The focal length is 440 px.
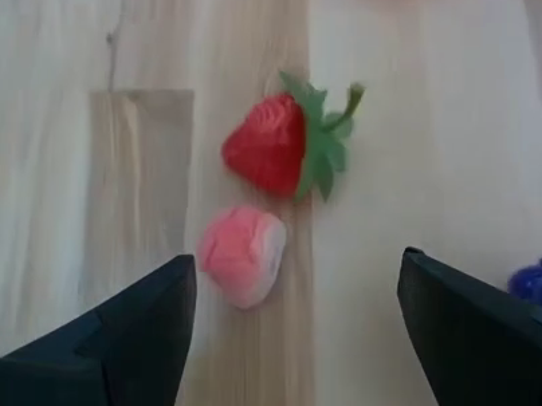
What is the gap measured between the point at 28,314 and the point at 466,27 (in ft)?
0.632

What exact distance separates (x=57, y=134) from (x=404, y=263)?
5.09 inches

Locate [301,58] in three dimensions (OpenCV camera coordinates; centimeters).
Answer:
(1.2, -5.6, 16.9)

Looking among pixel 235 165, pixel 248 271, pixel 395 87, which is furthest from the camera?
pixel 395 87

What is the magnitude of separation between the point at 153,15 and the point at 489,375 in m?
0.168

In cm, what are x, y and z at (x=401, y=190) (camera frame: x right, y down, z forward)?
(4.5, -0.4, 15.4)

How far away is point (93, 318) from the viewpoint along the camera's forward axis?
7.0 cm

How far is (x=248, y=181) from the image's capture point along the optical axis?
153mm

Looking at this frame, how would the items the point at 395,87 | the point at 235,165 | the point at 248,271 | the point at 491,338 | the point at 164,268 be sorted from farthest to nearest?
1. the point at 395,87
2. the point at 235,165
3. the point at 248,271
4. the point at 164,268
5. the point at 491,338

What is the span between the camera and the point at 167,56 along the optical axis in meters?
0.168

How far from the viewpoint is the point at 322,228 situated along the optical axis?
149mm

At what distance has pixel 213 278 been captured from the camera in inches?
5.02

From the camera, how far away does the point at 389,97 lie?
0.164 metres

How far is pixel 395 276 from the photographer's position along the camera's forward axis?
14.5cm

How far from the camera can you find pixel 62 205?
0.491 ft

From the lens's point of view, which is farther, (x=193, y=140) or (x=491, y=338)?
(x=193, y=140)

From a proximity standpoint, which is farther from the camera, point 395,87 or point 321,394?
point 395,87

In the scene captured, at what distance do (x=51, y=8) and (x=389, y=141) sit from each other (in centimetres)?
14.7

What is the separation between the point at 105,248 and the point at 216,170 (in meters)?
0.047

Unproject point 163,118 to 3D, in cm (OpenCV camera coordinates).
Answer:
(-4.0, -3.2, 16.0)

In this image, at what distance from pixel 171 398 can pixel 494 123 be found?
0.144 m

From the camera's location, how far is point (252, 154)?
13.7 cm

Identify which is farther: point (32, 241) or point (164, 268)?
point (32, 241)
